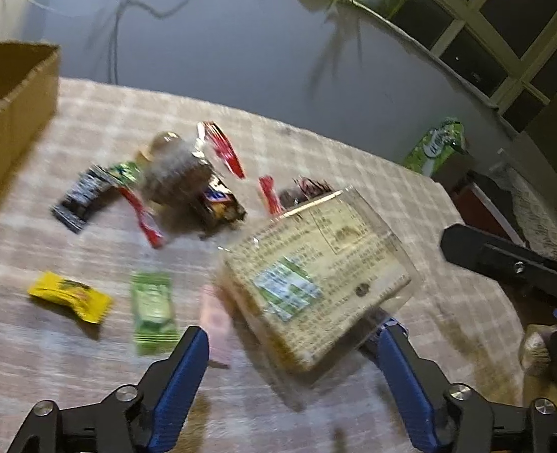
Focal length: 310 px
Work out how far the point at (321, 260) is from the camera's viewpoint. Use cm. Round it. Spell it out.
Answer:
Eighteen centimetres
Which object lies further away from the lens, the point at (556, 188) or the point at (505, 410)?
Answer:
The point at (556, 188)
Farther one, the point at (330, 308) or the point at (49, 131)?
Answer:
The point at (49, 131)
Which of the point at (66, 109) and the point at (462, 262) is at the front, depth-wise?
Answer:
The point at (462, 262)
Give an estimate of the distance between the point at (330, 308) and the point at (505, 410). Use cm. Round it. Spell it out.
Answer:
Eleven centimetres
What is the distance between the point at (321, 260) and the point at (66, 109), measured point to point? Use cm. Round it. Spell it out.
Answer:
Twenty-seven centimetres
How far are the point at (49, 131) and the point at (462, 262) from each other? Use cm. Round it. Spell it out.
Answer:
Thirty-one centimetres
